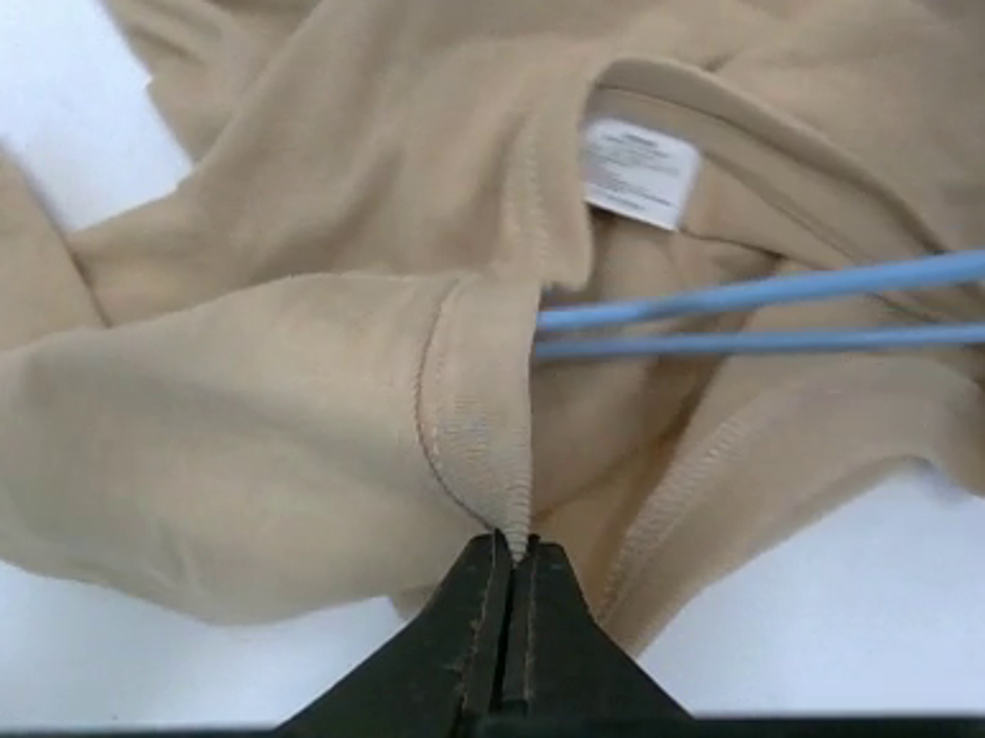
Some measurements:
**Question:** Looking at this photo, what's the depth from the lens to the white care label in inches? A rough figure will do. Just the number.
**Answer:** 9

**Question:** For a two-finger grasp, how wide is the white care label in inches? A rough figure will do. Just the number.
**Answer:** 1

